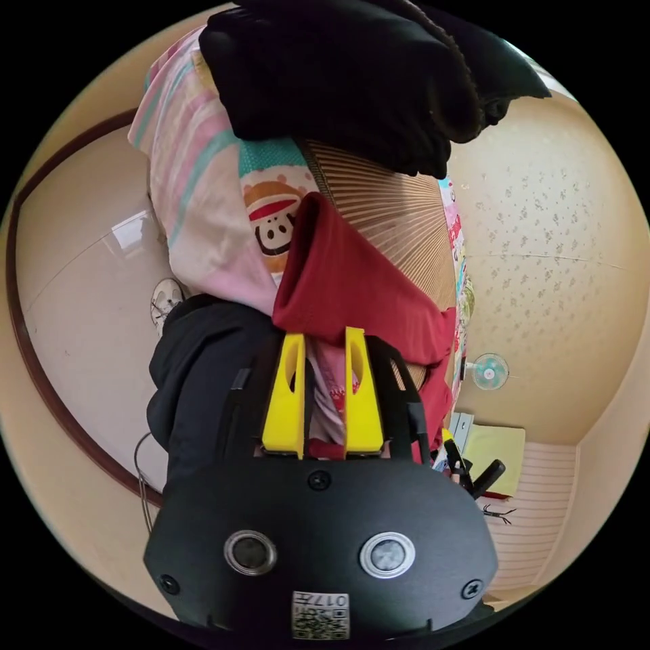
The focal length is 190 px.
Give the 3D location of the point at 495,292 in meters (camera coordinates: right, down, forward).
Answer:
(1.664, -0.387, 1.428)

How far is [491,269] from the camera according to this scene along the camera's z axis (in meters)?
1.35

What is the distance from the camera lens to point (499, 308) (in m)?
1.48

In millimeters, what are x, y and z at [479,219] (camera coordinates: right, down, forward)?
(1324, -986, 1176)

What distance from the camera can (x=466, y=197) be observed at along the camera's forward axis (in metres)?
1.14

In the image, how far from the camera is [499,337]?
5.302 ft

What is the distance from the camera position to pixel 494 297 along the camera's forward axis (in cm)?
146.1

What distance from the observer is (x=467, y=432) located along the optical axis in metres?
2.23

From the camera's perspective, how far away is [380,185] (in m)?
0.28

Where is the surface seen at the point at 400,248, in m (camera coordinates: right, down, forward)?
(0.145, -0.165, 0.344)

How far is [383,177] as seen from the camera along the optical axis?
0.29m

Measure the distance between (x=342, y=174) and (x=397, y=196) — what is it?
0.645ft

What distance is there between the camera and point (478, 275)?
1.47m
